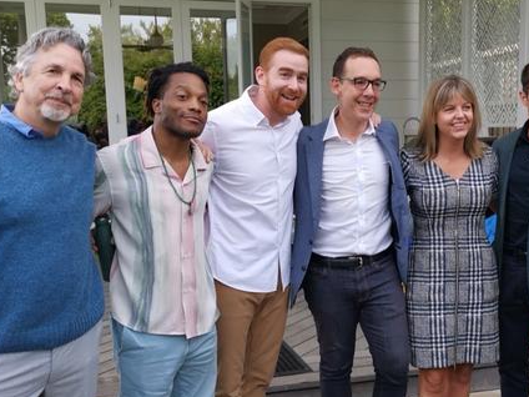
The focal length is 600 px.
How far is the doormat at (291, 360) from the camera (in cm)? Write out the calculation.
Opposite edges: (275, 370), (312, 370)
Physical size ≈ 20.9 cm
Size in pixels = 312 - 275 = 37 px
Distance = focal length * physical size / size in pixels = 600 * 20.9 / 37 = 338.9 cm
